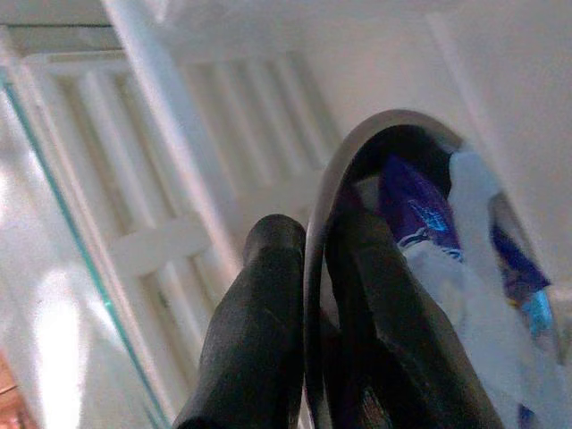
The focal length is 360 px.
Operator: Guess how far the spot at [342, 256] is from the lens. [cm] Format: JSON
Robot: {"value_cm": 7.6}
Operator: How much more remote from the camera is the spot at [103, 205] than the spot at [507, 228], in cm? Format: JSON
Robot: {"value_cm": 6.3}
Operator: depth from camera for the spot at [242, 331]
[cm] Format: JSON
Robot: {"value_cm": 6.0}
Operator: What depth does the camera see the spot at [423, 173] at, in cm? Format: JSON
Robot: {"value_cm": 14.4}
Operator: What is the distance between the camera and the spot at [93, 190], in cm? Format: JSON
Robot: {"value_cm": 22.8}
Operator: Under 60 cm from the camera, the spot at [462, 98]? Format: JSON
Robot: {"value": true}
